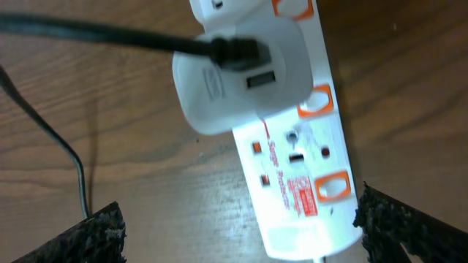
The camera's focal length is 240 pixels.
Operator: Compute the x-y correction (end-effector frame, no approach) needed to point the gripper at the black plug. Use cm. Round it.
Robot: Right: 0 cm; up: 6 cm
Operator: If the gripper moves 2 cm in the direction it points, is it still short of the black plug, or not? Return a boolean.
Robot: False
